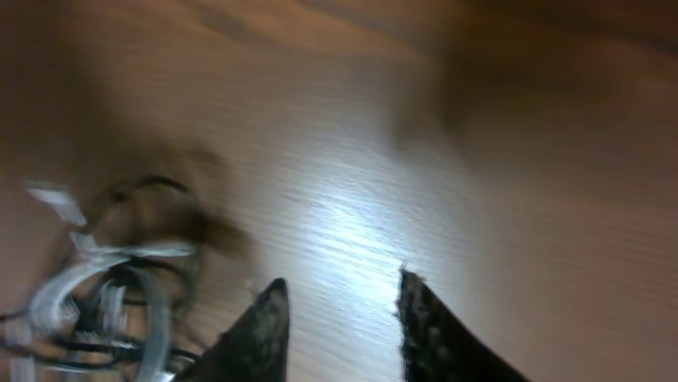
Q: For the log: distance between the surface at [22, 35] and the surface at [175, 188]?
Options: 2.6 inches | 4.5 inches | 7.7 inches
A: 4.5 inches
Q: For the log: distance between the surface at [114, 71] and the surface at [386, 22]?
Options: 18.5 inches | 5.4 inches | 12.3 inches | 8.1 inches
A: 5.4 inches
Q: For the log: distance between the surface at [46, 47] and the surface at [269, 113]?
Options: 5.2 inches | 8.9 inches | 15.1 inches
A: 5.2 inches
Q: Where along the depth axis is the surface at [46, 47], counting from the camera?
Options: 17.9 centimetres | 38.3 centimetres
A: 17.9 centimetres
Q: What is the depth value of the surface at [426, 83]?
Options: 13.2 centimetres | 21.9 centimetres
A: 13.2 centimetres
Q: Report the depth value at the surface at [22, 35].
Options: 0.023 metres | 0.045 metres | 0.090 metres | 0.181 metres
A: 0.181 metres
